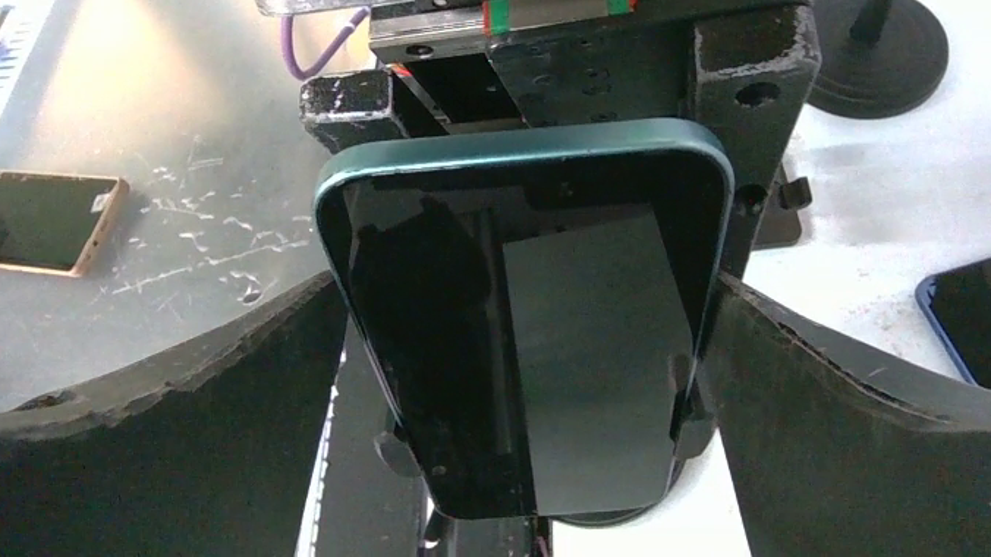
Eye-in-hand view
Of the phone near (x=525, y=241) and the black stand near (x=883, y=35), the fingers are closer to the phone.
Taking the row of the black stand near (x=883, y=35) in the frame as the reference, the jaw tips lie below it.
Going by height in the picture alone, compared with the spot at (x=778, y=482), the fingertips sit higher.
